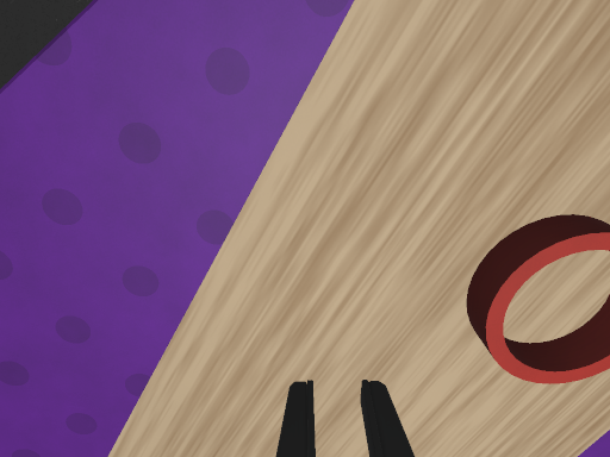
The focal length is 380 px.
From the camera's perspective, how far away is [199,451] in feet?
0.86

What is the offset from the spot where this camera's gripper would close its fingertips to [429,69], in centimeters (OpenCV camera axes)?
(4.7, -11.7, 6.5)

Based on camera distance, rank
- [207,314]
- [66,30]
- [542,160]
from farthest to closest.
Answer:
1. [207,314]
2. [542,160]
3. [66,30]

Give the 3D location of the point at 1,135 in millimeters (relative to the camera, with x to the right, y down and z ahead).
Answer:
(-141, -44, 178)

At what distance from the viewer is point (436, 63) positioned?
0.561 feet

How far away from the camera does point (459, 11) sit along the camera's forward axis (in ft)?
0.54

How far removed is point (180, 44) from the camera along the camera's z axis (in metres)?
0.17

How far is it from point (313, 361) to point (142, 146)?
0.16m

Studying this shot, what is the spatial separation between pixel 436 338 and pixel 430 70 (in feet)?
0.50

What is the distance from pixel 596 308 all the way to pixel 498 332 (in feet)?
0.25

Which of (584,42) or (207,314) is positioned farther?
(207,314)

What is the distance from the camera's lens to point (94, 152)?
18.2 cm

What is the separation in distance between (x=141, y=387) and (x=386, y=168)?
0.657 ft

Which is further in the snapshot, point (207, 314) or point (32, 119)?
point (207, 314)

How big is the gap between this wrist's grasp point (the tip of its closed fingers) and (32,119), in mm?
178

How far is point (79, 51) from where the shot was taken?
0.542 ft

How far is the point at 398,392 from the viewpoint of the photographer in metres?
0.25

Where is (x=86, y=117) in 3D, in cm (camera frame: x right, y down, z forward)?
(-10.1, -5.1, 17.6)

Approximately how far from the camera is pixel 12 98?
172mm

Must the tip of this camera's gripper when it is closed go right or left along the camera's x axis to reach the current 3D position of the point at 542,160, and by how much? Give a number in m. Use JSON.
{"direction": "right", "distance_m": 0.110}

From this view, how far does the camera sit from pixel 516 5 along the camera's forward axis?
163 millimetres

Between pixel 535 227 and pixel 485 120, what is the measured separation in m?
0.06

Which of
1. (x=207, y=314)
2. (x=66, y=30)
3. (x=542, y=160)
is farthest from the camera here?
(x=207, y=314)

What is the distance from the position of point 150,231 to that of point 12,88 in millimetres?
86

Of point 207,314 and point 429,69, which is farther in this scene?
point 207,314

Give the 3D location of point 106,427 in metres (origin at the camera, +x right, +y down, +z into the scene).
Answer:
(-0.131, 0.132, 0.253)
